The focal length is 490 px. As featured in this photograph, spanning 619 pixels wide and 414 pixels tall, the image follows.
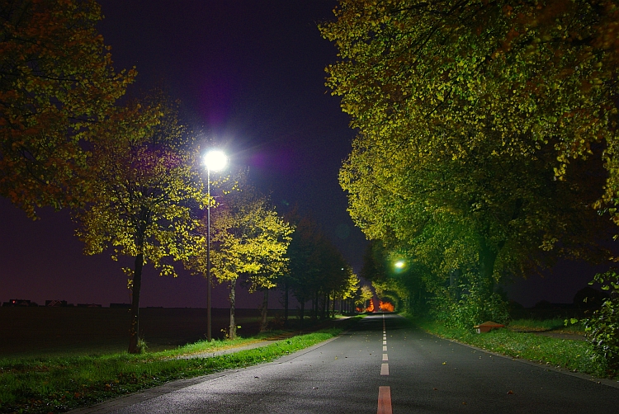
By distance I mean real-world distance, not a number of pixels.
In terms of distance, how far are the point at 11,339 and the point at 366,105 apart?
115 feet

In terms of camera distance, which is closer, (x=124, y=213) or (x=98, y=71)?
(x=98, y=71)

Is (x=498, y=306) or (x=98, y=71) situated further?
(x=498, y=306)

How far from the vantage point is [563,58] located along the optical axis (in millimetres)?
8180

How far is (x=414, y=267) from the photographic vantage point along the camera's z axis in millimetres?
43750

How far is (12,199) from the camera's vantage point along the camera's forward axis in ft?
33.0

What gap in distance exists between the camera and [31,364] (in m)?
14.2

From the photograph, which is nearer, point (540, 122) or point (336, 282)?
point (540, 122)

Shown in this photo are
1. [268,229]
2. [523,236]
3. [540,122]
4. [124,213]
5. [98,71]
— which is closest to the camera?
[540,122]

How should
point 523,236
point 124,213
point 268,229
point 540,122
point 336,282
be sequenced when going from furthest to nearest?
point 336,282 → point 268,229 → point 523,236 → point 124,213 → point 540,122

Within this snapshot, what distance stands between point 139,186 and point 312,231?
1156 inches

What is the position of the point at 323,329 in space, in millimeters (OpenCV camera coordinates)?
(1087, 9787, 39156)

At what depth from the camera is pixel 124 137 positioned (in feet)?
41.3

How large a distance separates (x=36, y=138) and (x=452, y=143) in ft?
35.0

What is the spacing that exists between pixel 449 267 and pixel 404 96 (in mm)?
18064

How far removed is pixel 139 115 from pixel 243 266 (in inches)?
563

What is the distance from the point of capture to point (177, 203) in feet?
64.0

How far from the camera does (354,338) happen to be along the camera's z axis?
2633cm

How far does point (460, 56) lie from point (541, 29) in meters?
1.22

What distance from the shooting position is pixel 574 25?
311 inches

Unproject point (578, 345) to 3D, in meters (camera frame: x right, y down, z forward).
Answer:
(6.81, 3.50, 12.42)

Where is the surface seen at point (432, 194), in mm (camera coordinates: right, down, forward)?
(5359, -556, 21297)

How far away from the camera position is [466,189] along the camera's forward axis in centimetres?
2042
